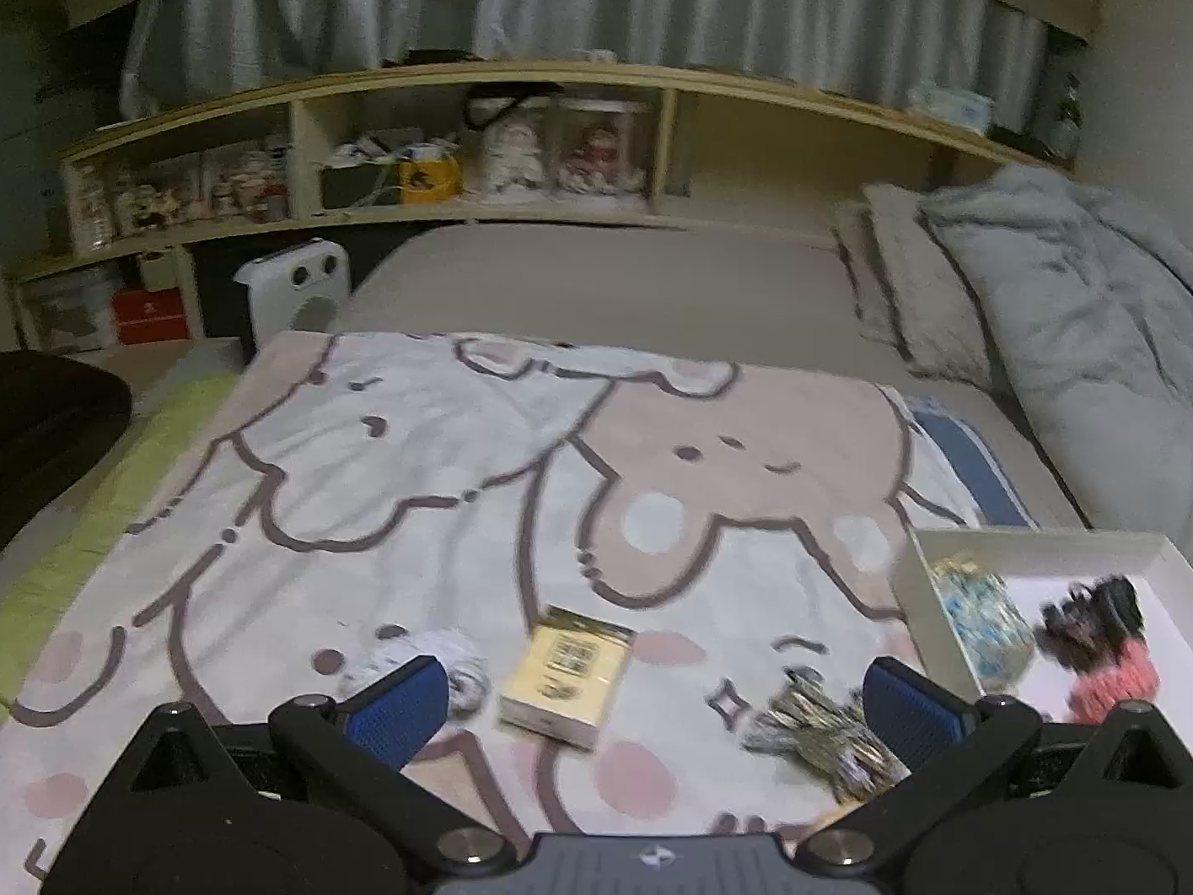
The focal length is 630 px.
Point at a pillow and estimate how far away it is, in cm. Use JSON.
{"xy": [919, 294], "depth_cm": 80.2}
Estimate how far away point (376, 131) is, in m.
1.077
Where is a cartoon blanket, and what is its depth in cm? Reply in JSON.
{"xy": [455, 489], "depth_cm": 46.5}
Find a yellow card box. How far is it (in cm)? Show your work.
Pixel: (564, 663)
Edge pixels: (522, 659), (612, 693)
Apparent span = √((612 − 522)² + (693 − 659)²) = 96 px
Actual span ≈ 5.2 cm
Distance from the camera = focal length × actual span / apparent span = 630 × 5.2 / 96 = 34.1 cm
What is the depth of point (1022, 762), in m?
0.080
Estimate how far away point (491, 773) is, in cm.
29.4
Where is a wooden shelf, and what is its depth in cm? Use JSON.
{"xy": [496, 212], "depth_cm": 103.6}
